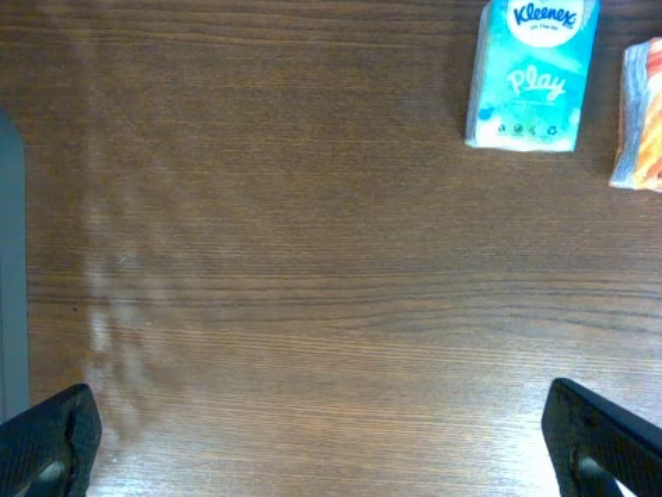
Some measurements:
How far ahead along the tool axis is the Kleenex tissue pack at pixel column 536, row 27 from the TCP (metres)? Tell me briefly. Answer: Close to 0.181 metres.
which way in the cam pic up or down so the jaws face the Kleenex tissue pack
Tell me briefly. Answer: Should be up.
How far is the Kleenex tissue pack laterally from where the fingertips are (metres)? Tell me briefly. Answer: I'd say 0.106 metres right.
